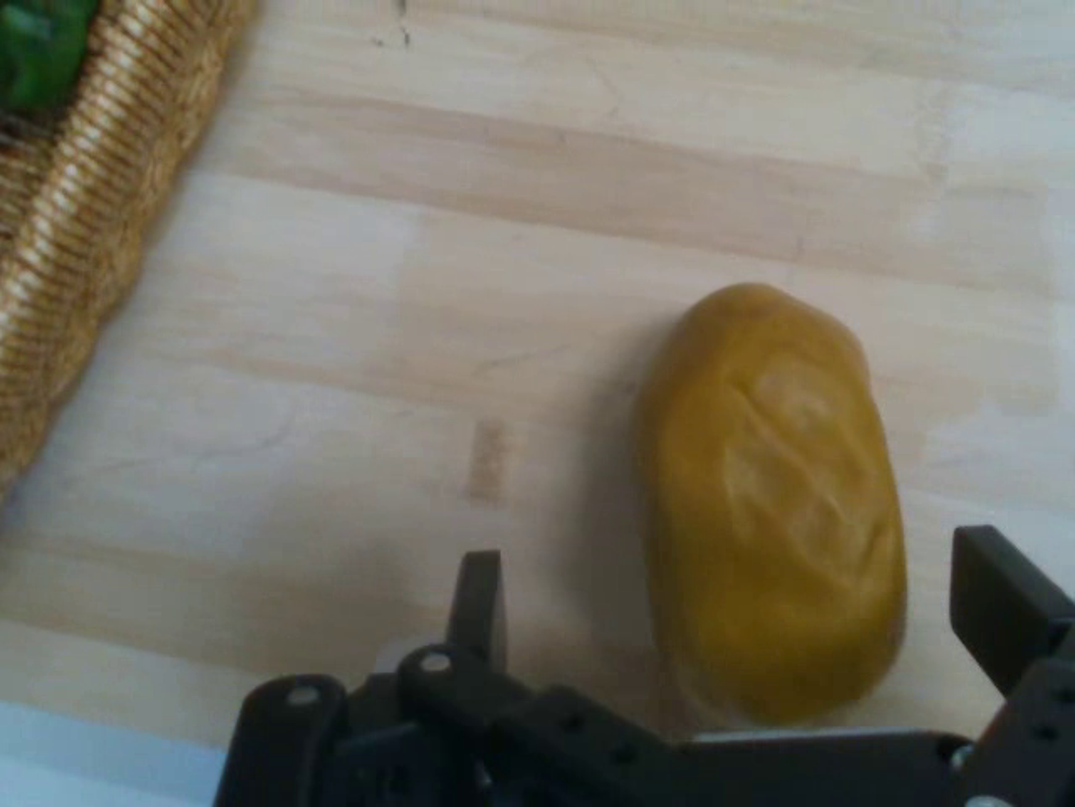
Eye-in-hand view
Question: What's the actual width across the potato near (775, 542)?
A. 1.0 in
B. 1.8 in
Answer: B

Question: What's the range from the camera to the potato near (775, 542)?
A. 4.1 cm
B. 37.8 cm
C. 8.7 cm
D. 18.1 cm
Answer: D

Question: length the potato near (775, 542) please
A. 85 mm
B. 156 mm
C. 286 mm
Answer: A

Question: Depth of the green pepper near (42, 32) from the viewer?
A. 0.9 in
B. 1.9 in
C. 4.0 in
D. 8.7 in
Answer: D

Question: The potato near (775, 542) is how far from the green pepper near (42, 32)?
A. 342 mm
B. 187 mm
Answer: B

